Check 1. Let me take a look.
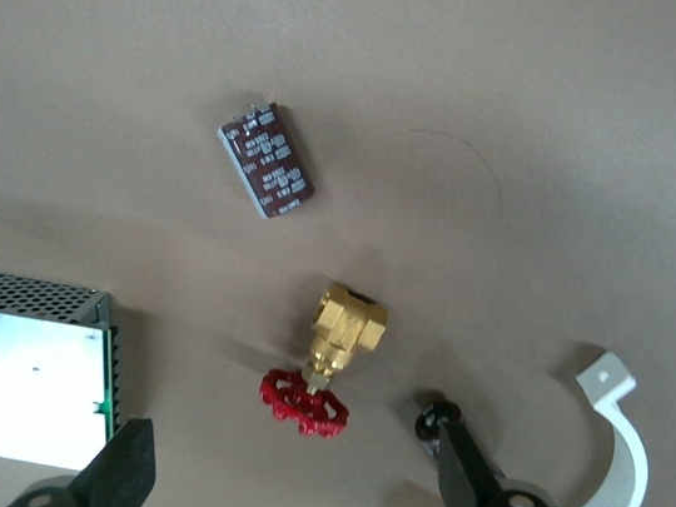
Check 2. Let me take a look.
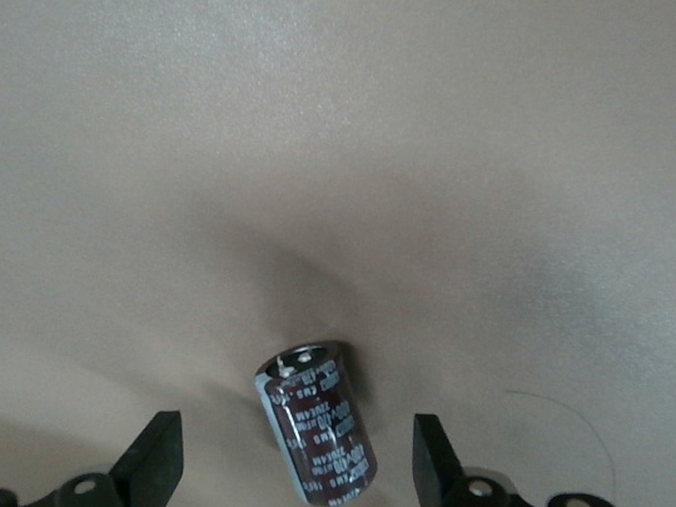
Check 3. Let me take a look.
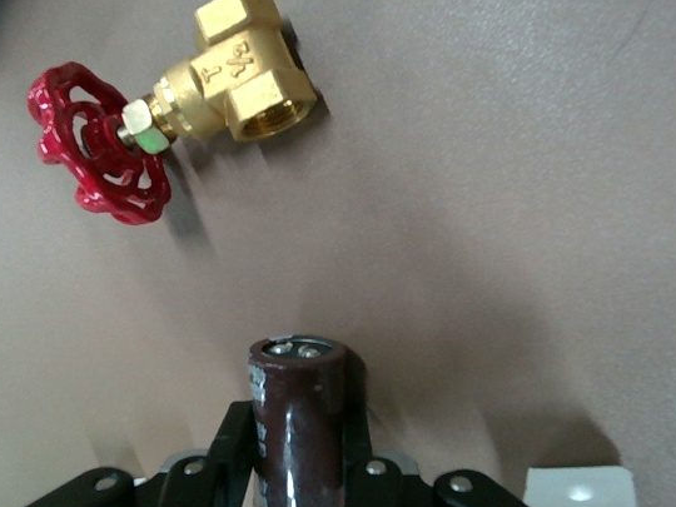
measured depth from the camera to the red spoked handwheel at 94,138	14.1 centimeters
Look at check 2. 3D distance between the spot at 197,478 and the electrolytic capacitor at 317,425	7.0 centimeters
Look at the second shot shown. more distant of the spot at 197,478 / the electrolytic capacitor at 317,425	the spot at 197,478
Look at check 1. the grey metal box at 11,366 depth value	24.6 centimeters
